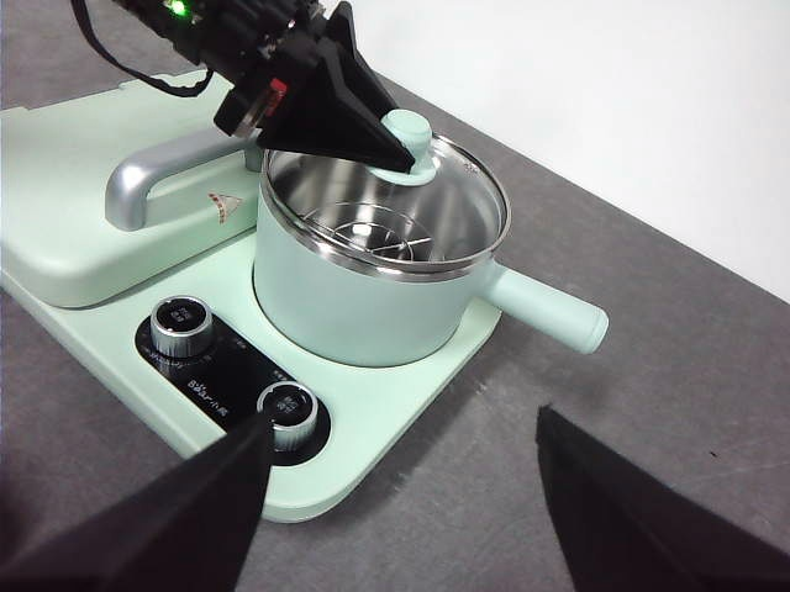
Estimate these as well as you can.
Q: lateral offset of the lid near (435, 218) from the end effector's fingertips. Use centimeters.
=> 2.2 cm right
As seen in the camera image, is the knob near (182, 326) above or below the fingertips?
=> Above
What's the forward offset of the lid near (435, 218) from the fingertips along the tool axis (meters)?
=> 0.292 m
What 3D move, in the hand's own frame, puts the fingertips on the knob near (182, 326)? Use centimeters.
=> 12.8 cm left, then 6.1 cm down, then 18.8 cm forward
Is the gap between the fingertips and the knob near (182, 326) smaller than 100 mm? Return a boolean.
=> False
